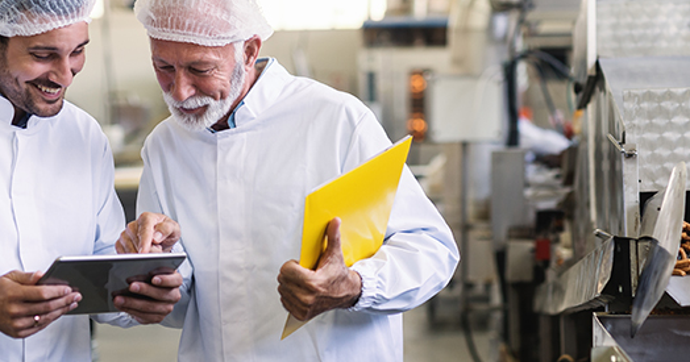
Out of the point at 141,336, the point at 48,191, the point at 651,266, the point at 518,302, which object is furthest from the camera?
the point at 141,336

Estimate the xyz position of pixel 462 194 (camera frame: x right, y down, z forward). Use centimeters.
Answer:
(65, 7, 516)

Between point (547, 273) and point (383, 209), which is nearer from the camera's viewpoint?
point (383, 209)

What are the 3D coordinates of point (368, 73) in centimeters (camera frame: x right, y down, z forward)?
(22, -102, 893)

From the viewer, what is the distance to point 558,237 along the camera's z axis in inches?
147

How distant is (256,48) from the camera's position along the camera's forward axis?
5.90 feet

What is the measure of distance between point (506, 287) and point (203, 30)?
10.4 ft

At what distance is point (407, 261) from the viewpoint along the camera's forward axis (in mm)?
1635

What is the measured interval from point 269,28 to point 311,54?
8382mm

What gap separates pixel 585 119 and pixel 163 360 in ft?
13.9

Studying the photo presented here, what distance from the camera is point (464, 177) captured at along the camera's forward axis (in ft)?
16.7

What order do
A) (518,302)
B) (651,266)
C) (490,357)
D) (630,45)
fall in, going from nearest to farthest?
(651,266) → (630,45) → (518,302) → (490,357)

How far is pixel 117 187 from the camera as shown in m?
5.64

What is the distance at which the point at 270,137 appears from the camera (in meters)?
1.76

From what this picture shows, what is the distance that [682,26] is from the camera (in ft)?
7.53

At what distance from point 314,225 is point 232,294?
34cm

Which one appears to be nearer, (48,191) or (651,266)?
(651,266)

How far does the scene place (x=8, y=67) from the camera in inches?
66.1

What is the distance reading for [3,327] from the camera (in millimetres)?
1474

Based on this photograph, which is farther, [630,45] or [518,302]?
[518,302]

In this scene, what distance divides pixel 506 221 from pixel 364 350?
8.56 ft

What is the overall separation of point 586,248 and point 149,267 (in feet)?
4.52

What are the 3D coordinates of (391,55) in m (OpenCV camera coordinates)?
(0.44, -1.16, 8.79)
